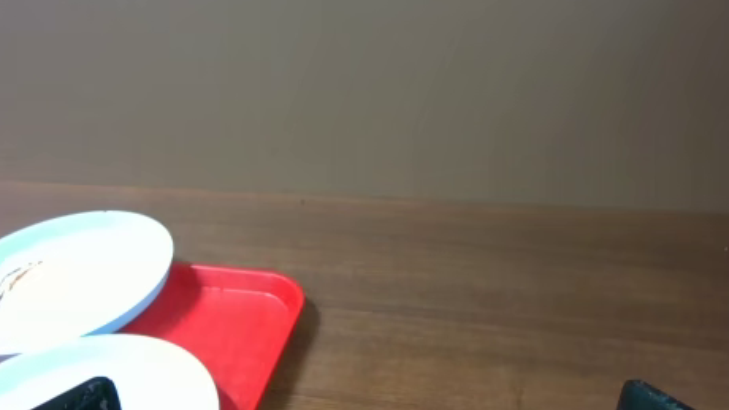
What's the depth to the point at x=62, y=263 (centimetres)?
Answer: 46.8 centimetres
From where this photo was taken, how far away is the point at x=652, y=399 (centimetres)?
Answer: 8.3 centimetres
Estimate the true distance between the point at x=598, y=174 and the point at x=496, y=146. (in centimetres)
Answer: 12.1 centimetres
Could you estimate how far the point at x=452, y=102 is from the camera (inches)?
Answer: 22.7 inches
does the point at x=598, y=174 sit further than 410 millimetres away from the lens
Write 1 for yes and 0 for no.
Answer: 1
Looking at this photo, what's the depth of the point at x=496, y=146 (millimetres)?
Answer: 590 millimetres
